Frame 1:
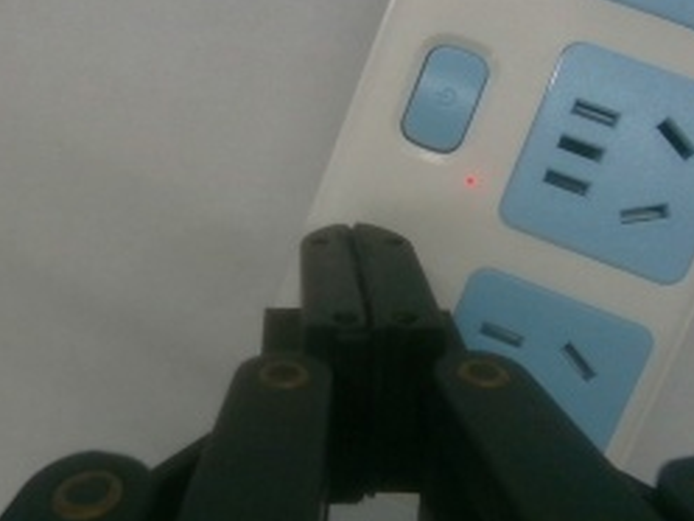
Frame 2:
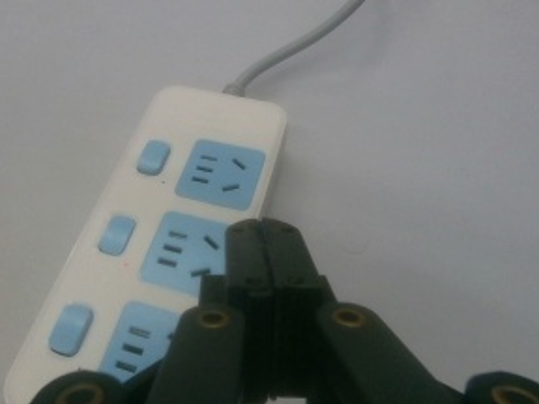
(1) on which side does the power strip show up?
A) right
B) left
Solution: B
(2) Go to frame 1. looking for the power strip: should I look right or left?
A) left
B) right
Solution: B
